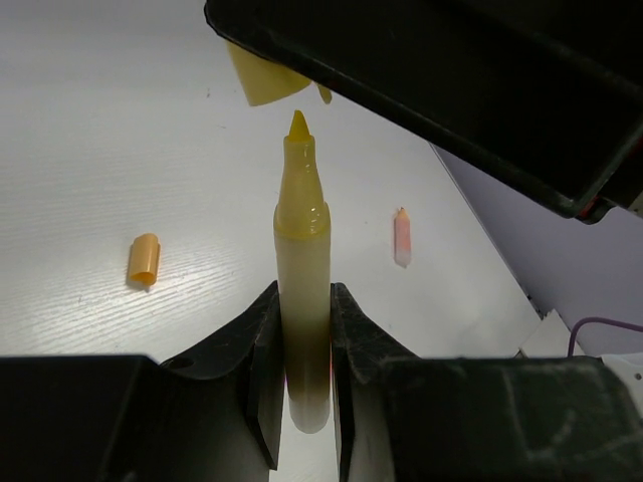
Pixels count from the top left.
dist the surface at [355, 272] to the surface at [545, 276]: 46.3 cm
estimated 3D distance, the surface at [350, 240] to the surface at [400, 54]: 45.0 cm
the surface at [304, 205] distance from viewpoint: 9.2 cm
